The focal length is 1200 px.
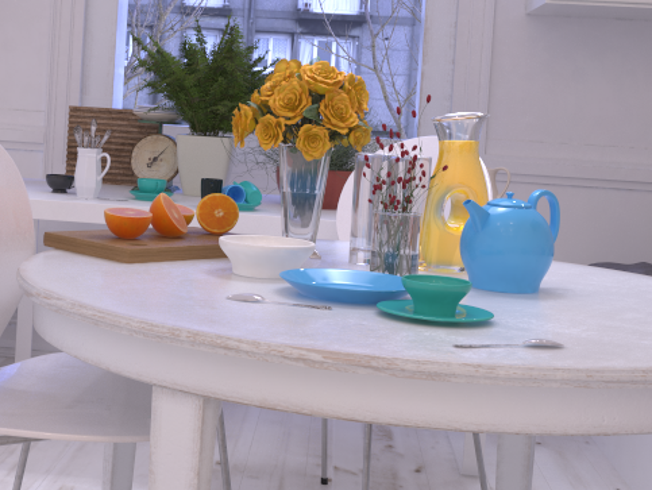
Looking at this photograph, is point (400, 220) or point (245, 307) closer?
point (245, 307)

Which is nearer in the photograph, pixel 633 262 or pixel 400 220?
pixel 400 220

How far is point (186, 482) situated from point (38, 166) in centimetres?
275

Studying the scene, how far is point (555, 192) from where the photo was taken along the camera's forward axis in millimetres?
3949

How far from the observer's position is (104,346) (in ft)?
4.76

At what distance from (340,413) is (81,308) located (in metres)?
0.35

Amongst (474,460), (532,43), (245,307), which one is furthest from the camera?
(532,43)

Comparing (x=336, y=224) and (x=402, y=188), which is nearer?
(x=402, y=188)

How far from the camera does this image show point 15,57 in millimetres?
3924

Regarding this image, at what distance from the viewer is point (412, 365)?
4.20 ft

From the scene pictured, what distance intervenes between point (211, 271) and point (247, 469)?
127cm

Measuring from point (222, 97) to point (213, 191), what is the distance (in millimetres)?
480

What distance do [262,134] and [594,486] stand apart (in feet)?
5.09

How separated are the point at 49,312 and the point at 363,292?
1.37 feet

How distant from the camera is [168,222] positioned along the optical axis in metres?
1.99

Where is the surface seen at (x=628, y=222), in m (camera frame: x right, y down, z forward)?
(0.96, -0.08, 3.96)

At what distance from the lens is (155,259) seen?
6.15 ft

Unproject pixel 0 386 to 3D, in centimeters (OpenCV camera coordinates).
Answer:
(-50, 22, 183)

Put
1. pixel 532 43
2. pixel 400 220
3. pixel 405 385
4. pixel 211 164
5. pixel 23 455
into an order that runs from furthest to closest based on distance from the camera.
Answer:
pixel 532 43
pixel 211 164
pixel 23 455
pixel 400 220
pixel 405 385

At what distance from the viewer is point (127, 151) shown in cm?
365

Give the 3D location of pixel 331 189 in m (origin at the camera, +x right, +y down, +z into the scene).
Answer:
(0.01, -0.15, 3.22)

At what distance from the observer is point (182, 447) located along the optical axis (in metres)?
1.39

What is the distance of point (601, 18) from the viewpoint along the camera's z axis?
3888 mm
